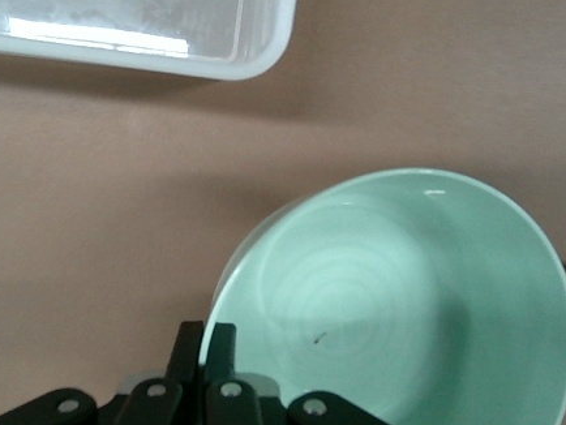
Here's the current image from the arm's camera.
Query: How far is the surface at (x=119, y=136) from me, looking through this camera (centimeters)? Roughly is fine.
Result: 23
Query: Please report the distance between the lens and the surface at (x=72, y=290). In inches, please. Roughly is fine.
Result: 9
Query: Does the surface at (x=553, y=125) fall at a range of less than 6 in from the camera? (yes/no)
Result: No
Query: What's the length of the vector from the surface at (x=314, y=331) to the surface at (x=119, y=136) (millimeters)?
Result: 124
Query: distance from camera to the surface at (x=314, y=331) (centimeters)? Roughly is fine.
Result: 19
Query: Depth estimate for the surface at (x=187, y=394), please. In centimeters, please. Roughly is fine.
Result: 13
